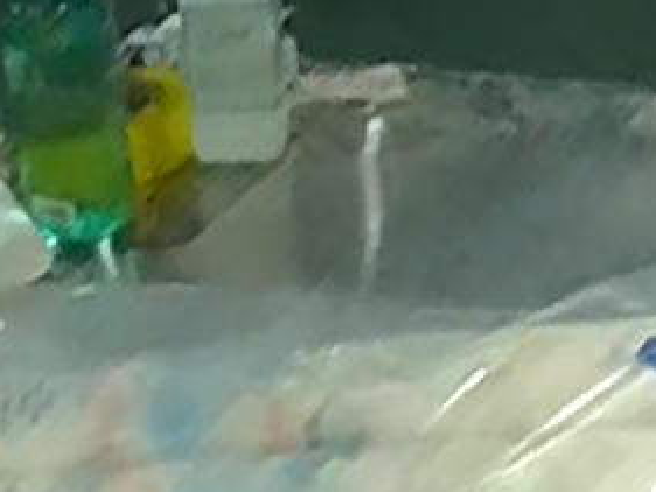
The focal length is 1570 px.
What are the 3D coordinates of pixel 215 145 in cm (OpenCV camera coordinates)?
(-9.1, -8.1, 127.3)

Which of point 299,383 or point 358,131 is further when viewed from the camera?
point 358,131

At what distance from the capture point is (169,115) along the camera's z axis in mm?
1239

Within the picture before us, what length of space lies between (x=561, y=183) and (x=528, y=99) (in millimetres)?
113

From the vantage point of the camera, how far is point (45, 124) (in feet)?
3.885

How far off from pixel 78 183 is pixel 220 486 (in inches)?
21.78

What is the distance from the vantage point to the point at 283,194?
4.354 ft

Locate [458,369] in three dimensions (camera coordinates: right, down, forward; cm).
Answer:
(6.1, 5.9, 75.6)

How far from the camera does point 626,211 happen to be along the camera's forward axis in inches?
47.52

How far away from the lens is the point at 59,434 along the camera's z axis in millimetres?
750

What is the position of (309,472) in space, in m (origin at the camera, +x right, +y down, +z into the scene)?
(-0.008, 0.102, 0.706)

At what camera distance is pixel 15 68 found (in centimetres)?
113.7

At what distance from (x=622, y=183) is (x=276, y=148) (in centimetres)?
27.6

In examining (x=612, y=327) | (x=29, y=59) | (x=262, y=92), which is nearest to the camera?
(x=612, y=327)

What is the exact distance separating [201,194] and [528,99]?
0.297 m

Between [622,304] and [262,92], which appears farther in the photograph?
[262,92]

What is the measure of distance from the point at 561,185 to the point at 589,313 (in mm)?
493

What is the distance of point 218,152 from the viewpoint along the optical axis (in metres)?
1.274

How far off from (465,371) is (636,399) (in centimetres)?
7.8

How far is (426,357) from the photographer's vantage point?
2.511ft

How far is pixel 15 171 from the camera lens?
1.205m

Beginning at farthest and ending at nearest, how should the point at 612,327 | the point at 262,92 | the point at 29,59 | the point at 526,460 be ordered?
the point at 262,92
the point at 29,59
the point at 612,327
the point at 526,460
